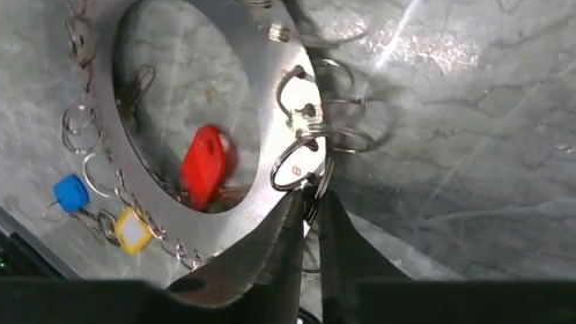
The red key seen at (x=206, y=160), left or right of the fingertips, and how much?
Answer:
Maybe 42 millimeters to the left.
The yellow-tagged key seen at (x=134, y=235), left or right of the fingertips, and how much?
Answer:
Maybe 108 millimeters to the left.
The blue key seen at (x=69, y=191), left or right of the fingertips, and how much?
Answer:
Maybe 167 millimeters to the left.
